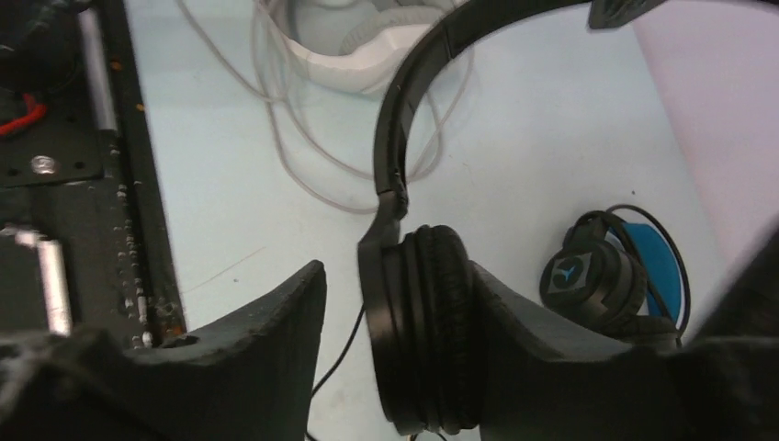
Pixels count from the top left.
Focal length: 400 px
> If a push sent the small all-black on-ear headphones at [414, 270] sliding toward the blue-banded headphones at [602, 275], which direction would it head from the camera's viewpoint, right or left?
right
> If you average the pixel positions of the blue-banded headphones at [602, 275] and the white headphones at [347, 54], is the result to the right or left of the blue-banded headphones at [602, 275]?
left
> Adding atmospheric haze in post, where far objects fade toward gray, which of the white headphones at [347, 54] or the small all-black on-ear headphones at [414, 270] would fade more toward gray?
the white headphones
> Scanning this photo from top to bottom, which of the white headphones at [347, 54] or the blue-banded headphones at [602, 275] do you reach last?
the blue-banded headphones
